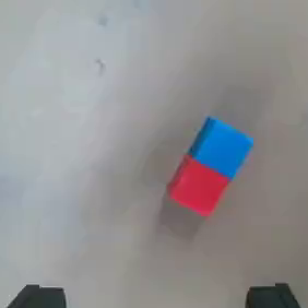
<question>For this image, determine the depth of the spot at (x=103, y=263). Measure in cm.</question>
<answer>35.8 cm.</answer>
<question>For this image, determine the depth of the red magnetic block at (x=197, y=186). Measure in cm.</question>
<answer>31.8 cm.</answer>
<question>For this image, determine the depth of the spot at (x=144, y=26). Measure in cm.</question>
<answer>33.5 cm.</answer>
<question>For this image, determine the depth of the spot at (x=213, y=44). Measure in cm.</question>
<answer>33.9 cm.</answer>
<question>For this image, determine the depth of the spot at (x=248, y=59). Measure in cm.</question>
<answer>34.2 cm.</answer>
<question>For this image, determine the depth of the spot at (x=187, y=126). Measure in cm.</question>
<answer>34.7 cm.</answer>
